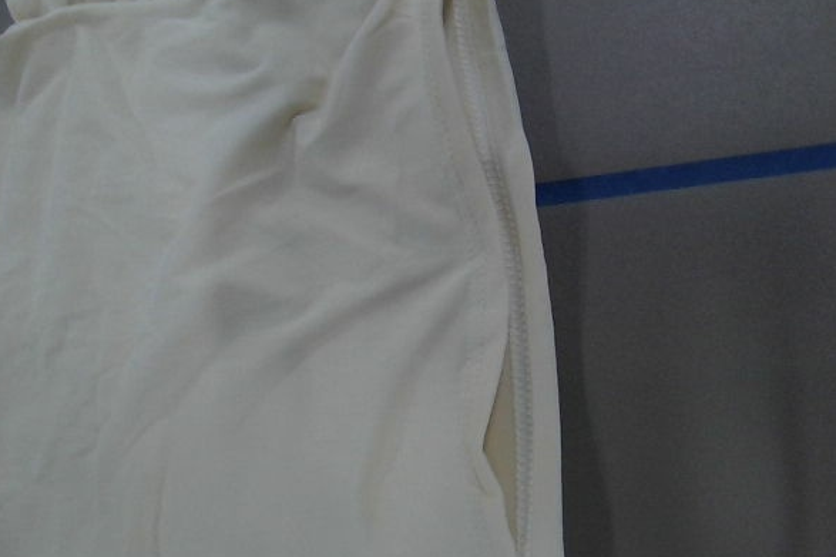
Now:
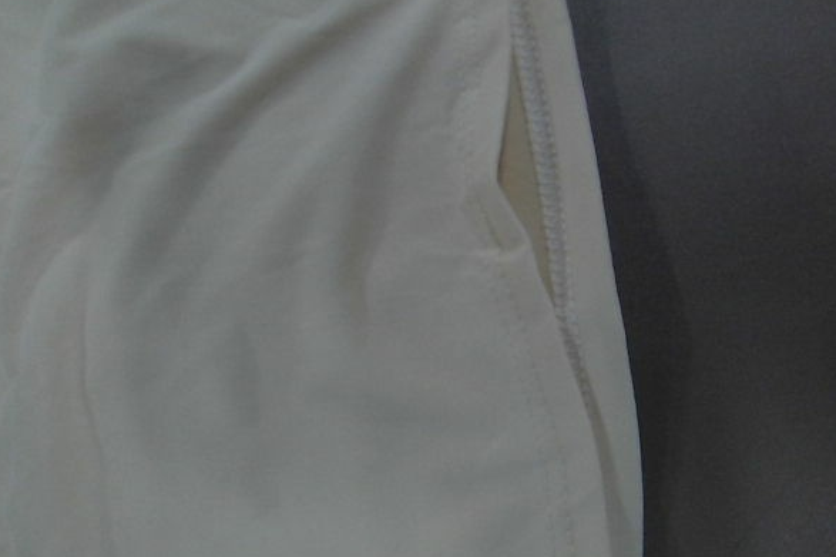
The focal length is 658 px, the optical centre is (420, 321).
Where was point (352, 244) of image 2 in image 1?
[371, 463]
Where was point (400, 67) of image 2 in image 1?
[424, 335]
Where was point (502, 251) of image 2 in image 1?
[482, 490]
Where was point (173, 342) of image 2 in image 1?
[226, 511]
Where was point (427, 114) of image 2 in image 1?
[440, 374]
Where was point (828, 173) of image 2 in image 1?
[735, 477]
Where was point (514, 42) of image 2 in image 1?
[512, 331]
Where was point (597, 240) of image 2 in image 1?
[553, 500]
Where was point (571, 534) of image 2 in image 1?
out of view
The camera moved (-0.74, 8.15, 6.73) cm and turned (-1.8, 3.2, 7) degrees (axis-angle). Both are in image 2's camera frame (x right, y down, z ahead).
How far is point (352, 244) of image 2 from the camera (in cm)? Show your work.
Same point in image 1: (371, 463)
Lens distortion: small
Corrected for the turn = (371, 463) rotated by (1.8, -3.2, -7) degrees = (351, 449)
Disparity in y = 449 - 244 = 205 px
Pixels from centre = 449 - 321 = 128 px
Depth = (focal length × move down - pixels from centre × move ahead) / disparity = (658 × 8.15 - 128 × 6.73) / 205 = (5362.7 - 861.44) / 205 = 4501.26 / 205 = 22.0 cm
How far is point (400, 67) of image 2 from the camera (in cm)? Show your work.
Same point in image 1: (424, 335)
Lens distortion: small
Corrected for the turn = (424, 335) rotated by (1.8, -3.2, -7) degrees = (388, 316)
Disparity in y = 316 - 67 = 249 px
Pixels from centre = 316 - 321 = -5 px
Depth = (focal length × move down - pixels from centre × move ahead) / disparity = (658 × 8.15 - (-5) × 6.73) / 249 = (5362.7 - (-33.65)) / 249 = 5396.35 / 249 = 21.7 cm
